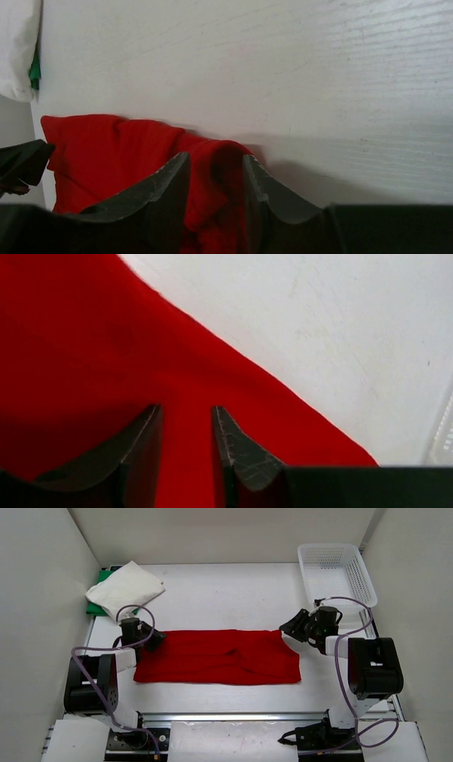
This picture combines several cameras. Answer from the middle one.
By how much, and which way, is the red cloth at (27, 335) off to the side of the gripper?
(1) right: 5.3 centimetres
(2) left: 5.3 centimetres
(2) left: 5.3 centimetres
How far does the red cloth at (27, 335) lie from the point of view of this shot?
(1) 5.9 centimetres
(2) 3.0 centimetres
(3) 23.6 centimetres
(4) 11.9 centimetres
(4) 11.9 centimetres
